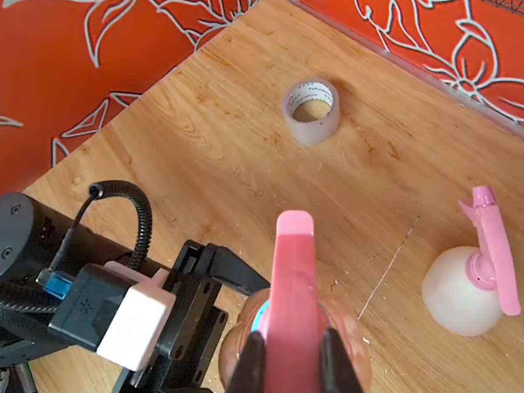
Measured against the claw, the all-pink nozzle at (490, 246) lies right.
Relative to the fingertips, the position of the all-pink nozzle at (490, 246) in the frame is higher.
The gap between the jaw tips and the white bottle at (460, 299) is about 301mm.
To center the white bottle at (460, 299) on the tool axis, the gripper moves 158mm right and 183mm down.
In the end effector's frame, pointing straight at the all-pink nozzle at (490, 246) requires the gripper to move down.
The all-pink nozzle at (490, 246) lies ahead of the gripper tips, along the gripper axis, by 154mm.
